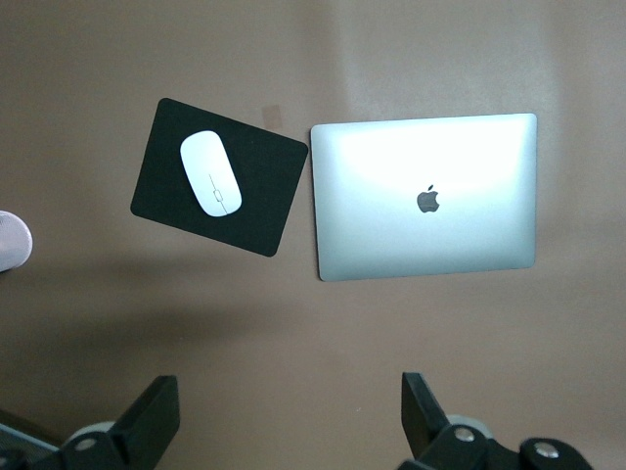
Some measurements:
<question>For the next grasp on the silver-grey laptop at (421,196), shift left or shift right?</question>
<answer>Aligning the TCP with the silver-grey laptop at (421,196) requires a shift to the right.</answer>
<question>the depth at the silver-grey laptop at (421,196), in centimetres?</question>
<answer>The distance from the camera to the silver-grey laptop at (421,196) is 51.3 cm.</answer>
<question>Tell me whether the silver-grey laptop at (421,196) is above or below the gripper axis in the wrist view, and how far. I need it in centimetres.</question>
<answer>Measured in the wrist cam image, the silver-grey laptop at (421,196)'s vertical distance from the end effector's aim line is 8.9 cm up.</answer>
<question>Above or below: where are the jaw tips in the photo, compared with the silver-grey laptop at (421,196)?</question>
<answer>In the photo, the jaw tips are below the silver-grey laptop at (421,196).</answer>
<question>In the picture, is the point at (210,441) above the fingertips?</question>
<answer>No.</answer>
